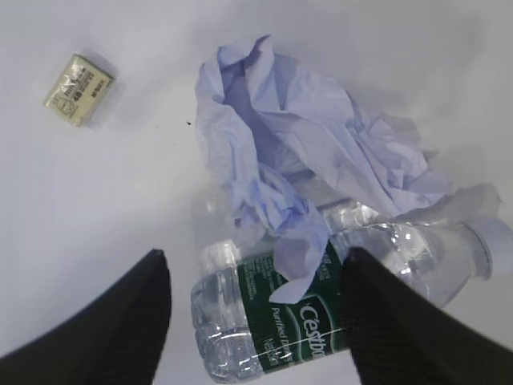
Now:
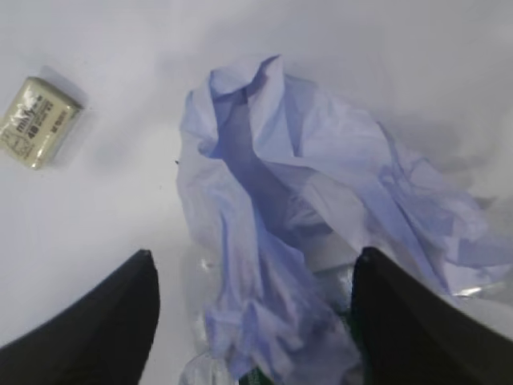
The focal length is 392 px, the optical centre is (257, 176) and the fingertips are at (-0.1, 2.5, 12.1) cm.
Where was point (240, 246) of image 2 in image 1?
[244, 159]
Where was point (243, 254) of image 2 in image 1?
[246, 163]
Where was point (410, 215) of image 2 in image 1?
[368, 153]
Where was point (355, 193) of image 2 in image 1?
[327, 135]
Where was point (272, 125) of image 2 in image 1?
[265, 87]
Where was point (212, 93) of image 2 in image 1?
[220, 63]
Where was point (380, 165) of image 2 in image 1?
[346, 118]
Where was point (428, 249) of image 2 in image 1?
[383, 176]
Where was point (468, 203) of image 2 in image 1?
[413, 149]
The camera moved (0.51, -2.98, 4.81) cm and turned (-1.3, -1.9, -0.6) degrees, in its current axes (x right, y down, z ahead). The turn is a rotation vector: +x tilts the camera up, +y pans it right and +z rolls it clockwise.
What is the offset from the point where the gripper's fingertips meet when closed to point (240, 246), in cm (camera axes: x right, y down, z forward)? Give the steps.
Same point in image 1: (244, 159)
Lens distortion: small
With the camera's turn undone = (244, 159) rotated by (1.3, 1.9, 0.6) degrees = (257, 150)
Shift in y = 150 - 246 = -96 px
Pixels from centre = 150 - 176 = -26 px
Depth = (focal length * move down - pixels from centre * move ahead) / shift = (392 * (-2.98) - (-26) * 4.81) / (-96) = (-1168.16 - (-125.06)) / (-96) = -1043.1 / (-96) = 10.9 cm
Right of the camera = (x - centre x) * depth / focal length = (240 - 257) * 10.9 / 392 = -0.5 cm
Down from the camera = (y - centre y) * depth / focal length = (246 - 176) * 10.9 / 392 = 1.9 cm
From the fingertips = (right, down, depth) - fingertips = (-0.5, 1.9, 10.9) - (-0.1, 2.5, 12.1) = (-0.4, -0.6, -1.2) cm
Between the fingers? maybe
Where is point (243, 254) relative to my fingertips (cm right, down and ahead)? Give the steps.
Same point in image 1: (246, 163)
Lens distortion: small
With the camera's turn undone = (246, 163) rotated by (1.3, 1.9, 0.6) degrees = (259, 154)
Shift in y = 154 - 254 = -100 px
Pixels from centre = 154 - 176 = -22 px
Depth = (focal length * move down - pixels from centre * move ahead) / shift = (392 * (-2.98) - (-22) * 4.81) / (-100) = (-1168.16 - (-105.82)) / (-100) = -1062.34 / (-100) = 10.6 cm
Right of the camera = (x - centre x) * depth / focal length = (243 - 257) * 10.6 / 392 = -0.4 cm
Down from the camera = (y - centre y) * depth / focal length = (254 - 176) * 10.6 / 392 = 2.1 cm
From the fingertips = (right, down, depth) - fingertips = (-0.4, 2.1, 10.6) - (-0.1, 2.5, 12.1) = (-0.3, -0.4, -1.5) cm
Between the fingers? maybe
